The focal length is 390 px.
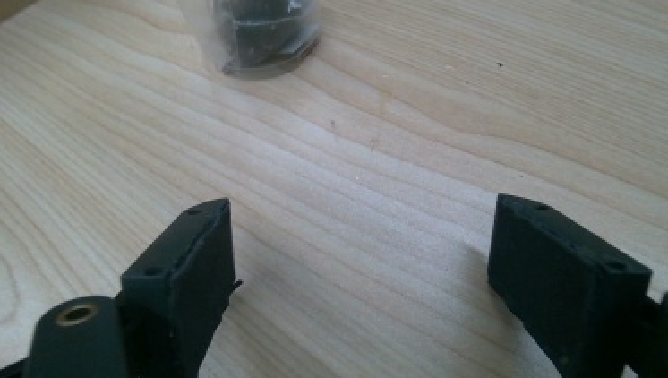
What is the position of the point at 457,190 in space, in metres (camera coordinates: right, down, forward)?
(0.038, 0.001, 0.120)

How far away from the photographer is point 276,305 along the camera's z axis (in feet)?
0.342

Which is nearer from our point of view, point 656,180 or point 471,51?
point 656,180

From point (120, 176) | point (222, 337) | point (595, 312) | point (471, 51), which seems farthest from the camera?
point (471, 51)

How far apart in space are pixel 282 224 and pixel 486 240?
0.059 metres

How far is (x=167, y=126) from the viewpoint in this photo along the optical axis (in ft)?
0.460

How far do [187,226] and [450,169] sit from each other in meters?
0.082

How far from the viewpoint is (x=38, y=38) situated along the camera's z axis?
0.562 feet

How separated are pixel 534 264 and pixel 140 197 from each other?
0.113 m

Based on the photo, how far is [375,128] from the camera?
134 millimetres

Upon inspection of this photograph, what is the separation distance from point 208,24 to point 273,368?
11.7 centimetres

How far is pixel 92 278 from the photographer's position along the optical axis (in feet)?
0.364

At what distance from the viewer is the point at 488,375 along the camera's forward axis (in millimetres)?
93

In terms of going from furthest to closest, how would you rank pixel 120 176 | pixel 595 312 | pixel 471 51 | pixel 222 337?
pixel 471 51 → pixel 120 176 → pixel 222 337 → pixel 595 312

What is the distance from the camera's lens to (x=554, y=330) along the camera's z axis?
0.069m

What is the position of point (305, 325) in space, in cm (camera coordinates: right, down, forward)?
(-0.7, 3.6, 10.1)

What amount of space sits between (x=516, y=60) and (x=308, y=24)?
79 millimetres

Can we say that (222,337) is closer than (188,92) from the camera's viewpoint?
Yes

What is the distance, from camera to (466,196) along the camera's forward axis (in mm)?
119

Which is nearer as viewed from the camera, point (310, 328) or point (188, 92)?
point (310, 328)

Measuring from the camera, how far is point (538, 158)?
12.4cm

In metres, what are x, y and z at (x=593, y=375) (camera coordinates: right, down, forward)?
(0.043, 0.031, 0.064)

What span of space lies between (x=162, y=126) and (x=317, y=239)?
74mm
